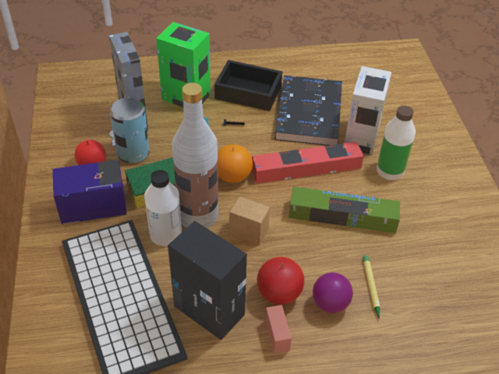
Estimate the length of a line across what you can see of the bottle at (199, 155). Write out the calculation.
Physical span ≈ 7.3 cm
Endpoints: (173, 155), (217, 155)
Apparent span = 217 − 173 = 44 px
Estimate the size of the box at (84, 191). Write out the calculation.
Physical span ≈ 12.0 cm
Endpoints: (54, 196), (123, 187)
Apparent span = √((123 − 54)² + (196 − 187)²) = 70 px
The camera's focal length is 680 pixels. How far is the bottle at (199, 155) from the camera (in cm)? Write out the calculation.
Distance = focal length × physical span ÷ apparent span = 680 × 7.3 ÷ 44 = 112.8 cm
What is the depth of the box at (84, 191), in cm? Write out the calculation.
Distance = focal length × physical span ÷ apparent span = 680 × 12.0 ÷ 70 = 116.6 cm
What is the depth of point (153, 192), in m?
1.142
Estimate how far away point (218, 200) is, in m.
1.303
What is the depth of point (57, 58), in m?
2.597
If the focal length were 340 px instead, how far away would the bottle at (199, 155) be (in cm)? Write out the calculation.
Distance = focal length × physical span ÷ apparent span = 340 × 7.3 ÷ 44 = 56.4 cm
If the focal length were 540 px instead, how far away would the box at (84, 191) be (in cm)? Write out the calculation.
Distance = focal length × physical span ÷ apparent span = 540 × 12.0 ÷ 70 = 92.6 cm
